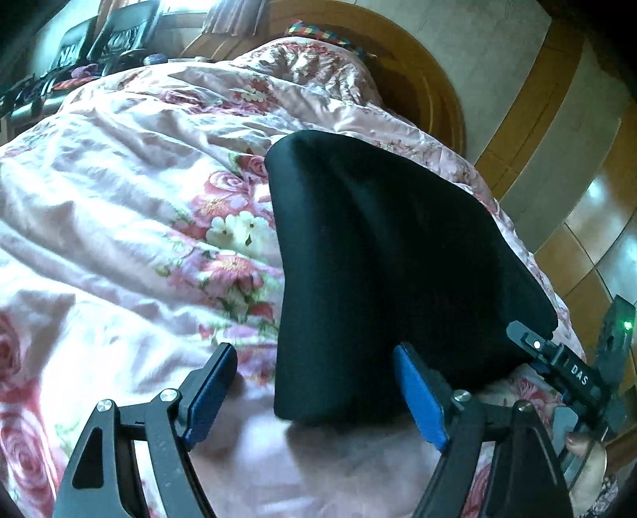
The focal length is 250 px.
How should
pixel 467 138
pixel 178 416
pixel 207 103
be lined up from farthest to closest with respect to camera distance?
pixel 467 138, pixel 207 103, pixel 178 416

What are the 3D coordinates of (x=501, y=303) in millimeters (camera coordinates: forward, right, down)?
(188, 182, 24)

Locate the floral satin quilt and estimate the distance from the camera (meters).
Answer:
[120,207], 0.139 meters

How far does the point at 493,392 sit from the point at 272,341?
0.188 metres

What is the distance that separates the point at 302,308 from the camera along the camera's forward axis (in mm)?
115

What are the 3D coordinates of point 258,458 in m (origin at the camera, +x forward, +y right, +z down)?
(0.088, -0.025, 0.082)

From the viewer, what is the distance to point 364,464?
0.098m

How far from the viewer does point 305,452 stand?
96 mm

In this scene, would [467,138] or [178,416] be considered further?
[467,138]

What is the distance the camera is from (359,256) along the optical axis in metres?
0.133

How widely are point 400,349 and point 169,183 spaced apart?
22.1cm

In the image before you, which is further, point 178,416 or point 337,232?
point 337,232

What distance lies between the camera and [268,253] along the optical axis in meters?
0.174

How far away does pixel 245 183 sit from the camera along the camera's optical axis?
0.713 feet

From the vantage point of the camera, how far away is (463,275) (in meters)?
0.182

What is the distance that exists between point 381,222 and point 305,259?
0.067 m

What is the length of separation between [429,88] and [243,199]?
70.76 inches

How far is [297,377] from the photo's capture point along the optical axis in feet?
0.334
